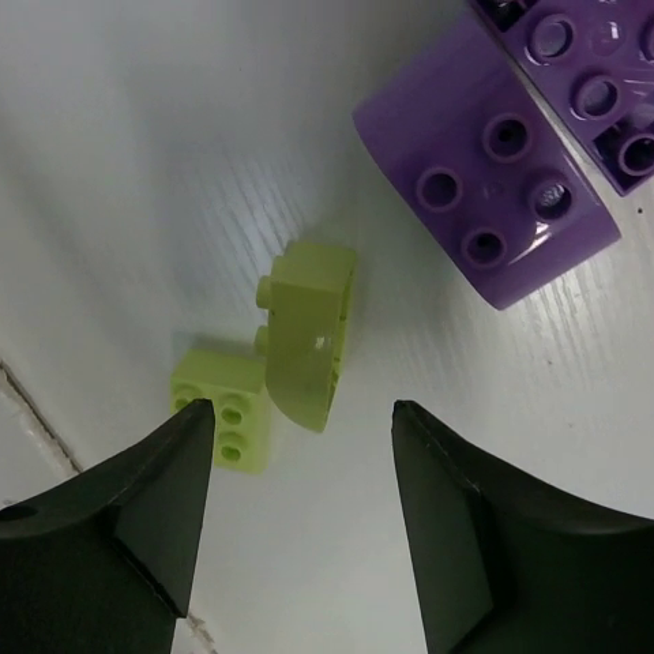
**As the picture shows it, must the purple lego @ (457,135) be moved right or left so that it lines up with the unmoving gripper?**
Left

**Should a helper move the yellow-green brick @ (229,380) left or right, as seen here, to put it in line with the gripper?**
Right

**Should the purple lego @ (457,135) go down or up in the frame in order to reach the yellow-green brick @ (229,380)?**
Down

